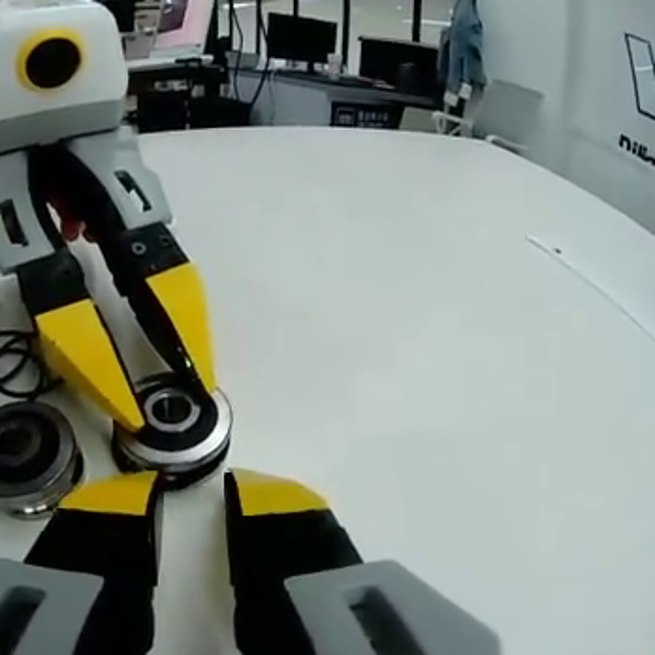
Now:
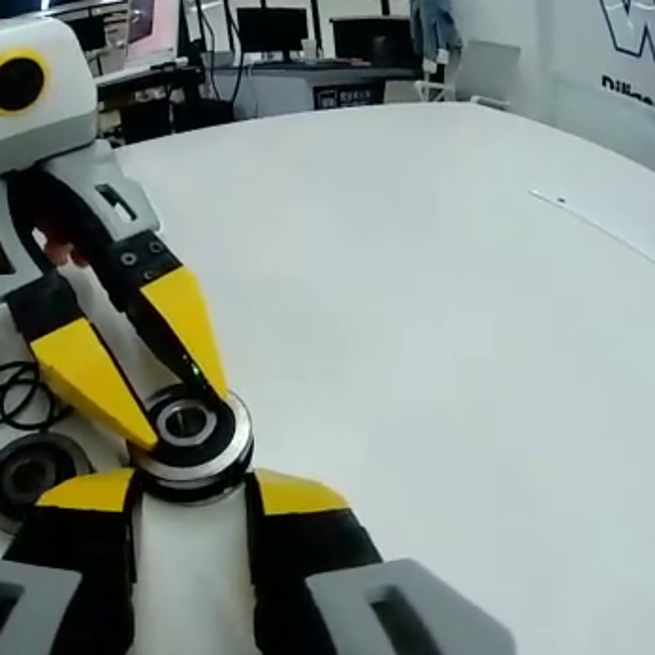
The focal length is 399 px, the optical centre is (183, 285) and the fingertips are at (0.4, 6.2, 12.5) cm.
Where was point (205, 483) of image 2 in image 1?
[183, 469]
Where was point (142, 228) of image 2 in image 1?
[154, 220]
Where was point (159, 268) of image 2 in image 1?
[166, 261]
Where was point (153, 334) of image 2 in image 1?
[152, 323]
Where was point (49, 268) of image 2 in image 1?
[61, 245]
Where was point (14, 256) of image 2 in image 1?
[28, 230]
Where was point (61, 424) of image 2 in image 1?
[48, 395]
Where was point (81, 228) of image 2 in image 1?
[97, 213]
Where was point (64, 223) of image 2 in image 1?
[80, 204]
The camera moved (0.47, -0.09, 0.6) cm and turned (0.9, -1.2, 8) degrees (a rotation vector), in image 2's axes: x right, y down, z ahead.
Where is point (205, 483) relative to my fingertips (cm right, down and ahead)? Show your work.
Same point in image 1: (183, 469)
Lens distortion: too large to triangulate
Estimated depth: about 10.9 cm
Right of the camera: about 0.7 cm
Down from the camera: about 6.0 cm
Offset = (right, down, depth) - fingertips = (0.7, 6.0, 10.9) - (0.4, 6.2, 12.5) = (0.3, -0.2, -1.6) cm
If I closed now, would that point be between the fingertips? yes
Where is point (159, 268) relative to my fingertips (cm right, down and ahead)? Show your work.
Same point in image 1: (166, 261)
Lens distortion: small
Without the rotation = (166, 261) rotated by (-0.9, 1.2, -8) degrees = (172, 269)
Parallax in x = 172 - 159 = 13 px
Pixels from centre = 172 - 183 = -11 px
Depth = (focal length * move right - pixels from centre * move ahead) / parallax = (399 * 0.47 - (-11) * 0.6) / 13 = (187.53 - (-6.6)) / 13 = 194.13 / 13 = 14.9 cm
Right of the camera = (x - centre x) * depth / focal length = (159 - 183) * 14.9 / 399 = -0.9 cm
Down from the camera = (y - centre y) * depth / focal length = (268 - 285) * 14.9 / 399 = -0.6 cm
Offset = (right, down, depth) - fingertips = (-0.9, -0.6, 14.9) - (0.4, 6.2, 12.5) = (-1.3, -6.8, 2.4) cm
If I closed now, would that point be between the fingertips? no
